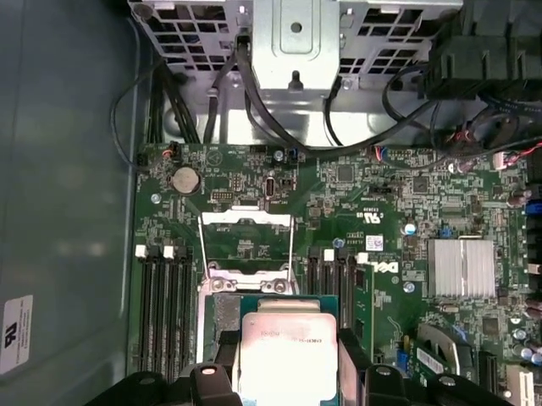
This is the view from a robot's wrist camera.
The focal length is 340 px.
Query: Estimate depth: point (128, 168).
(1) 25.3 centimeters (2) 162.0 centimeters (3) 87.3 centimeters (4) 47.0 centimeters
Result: 1
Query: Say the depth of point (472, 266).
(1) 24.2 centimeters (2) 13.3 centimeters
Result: 1
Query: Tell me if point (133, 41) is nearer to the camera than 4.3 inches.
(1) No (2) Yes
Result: 1
